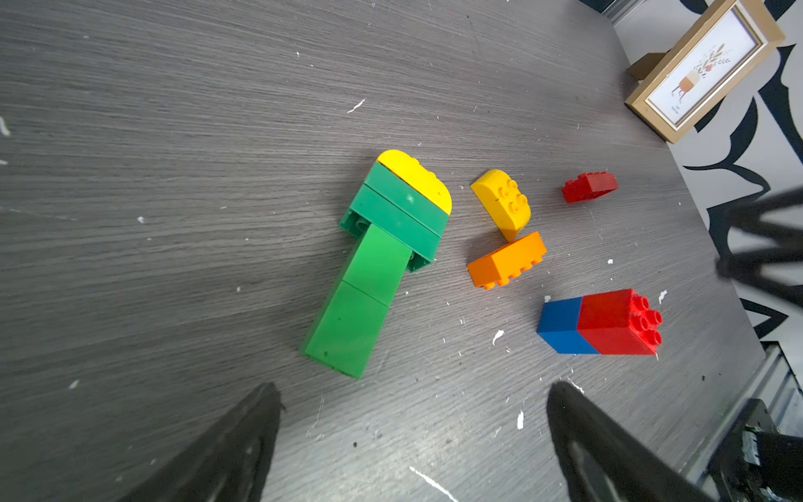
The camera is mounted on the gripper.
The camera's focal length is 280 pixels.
In the left-right direction, how far is the yellow rounded cap at pixel column 418, row 179 from the fingers in cm?
right by 0.7
In the direction the gripper is pointing, how far off is the yellow rounded cap at pixel column 418, row 179 in cm?
13.1
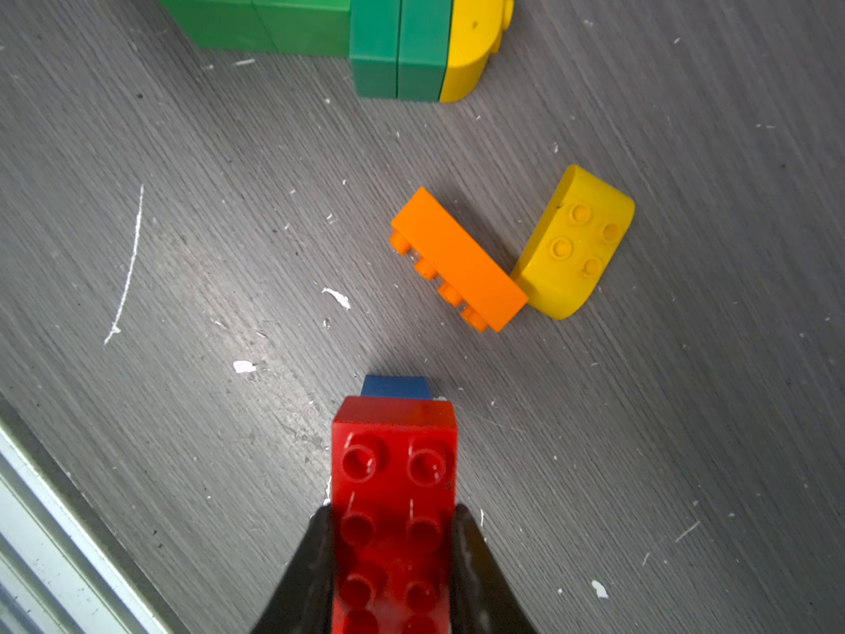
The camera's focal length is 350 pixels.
In the left-right direction, how far is the loose yellow rounded brick at pixel column 574, row 243 from the fingers in cm?
right by 7.7
In the direction the gripper is pointing, how far off is the orange brick at pixel column 456, row 257 in cm?
7.8
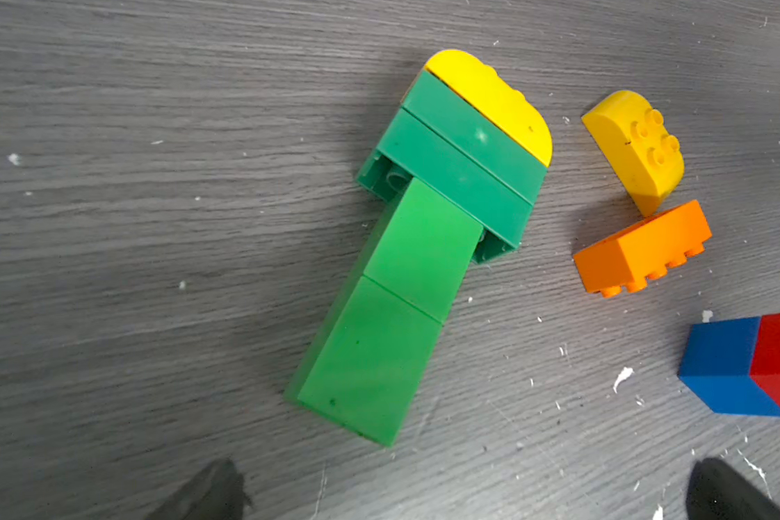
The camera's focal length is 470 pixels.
In the left-right direction, how far is the blue brick at pixel column 717, row 365 from the fingers in cm?
right by 12.5
In the direction the gripper is pointing, how far off is the orange brick at pixel column 640, row 250 in cm?
11.6
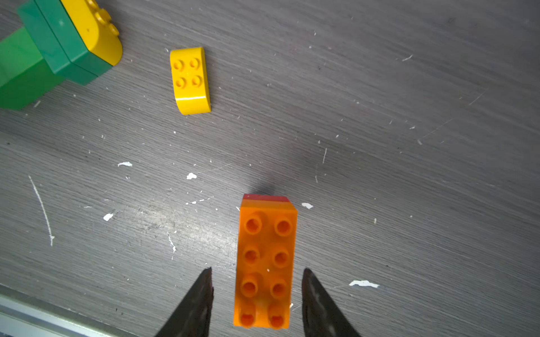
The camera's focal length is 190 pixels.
In the left-right direction, how far is the loose yellow brick from the fingers in cm?
left by 7.1
In the direction the gripper is pointing, how far off is the loose yellow brick in cm?
14.1
